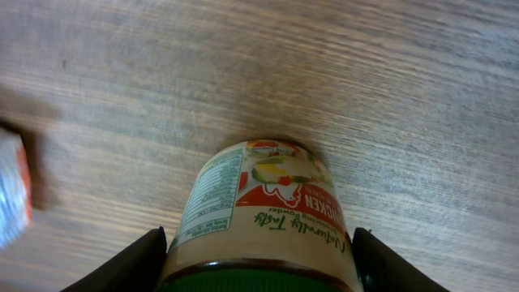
Aiming the tool tip at the jar seen at 262,240 without moving forward requires 0.2 cm right and 2.1 cm up.
